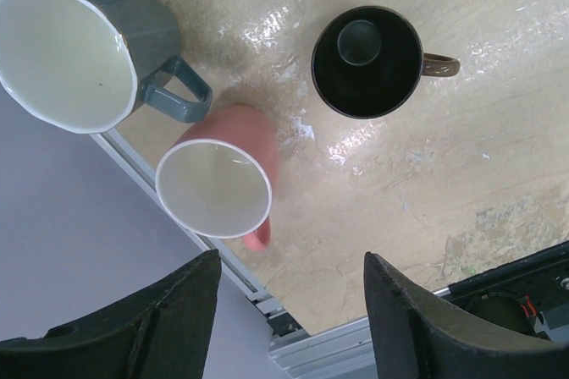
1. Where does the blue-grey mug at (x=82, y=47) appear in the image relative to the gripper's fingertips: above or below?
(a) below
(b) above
b
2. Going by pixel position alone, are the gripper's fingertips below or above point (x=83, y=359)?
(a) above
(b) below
a
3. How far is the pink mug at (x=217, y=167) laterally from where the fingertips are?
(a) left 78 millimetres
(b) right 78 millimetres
a
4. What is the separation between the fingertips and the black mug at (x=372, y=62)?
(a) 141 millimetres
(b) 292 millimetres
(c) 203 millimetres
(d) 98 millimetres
c
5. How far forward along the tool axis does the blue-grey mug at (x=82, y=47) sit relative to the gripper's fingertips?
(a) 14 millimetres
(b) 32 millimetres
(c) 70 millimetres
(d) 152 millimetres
d
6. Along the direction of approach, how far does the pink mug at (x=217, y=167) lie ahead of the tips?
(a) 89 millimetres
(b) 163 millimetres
b
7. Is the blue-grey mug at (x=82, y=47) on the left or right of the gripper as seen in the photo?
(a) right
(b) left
b
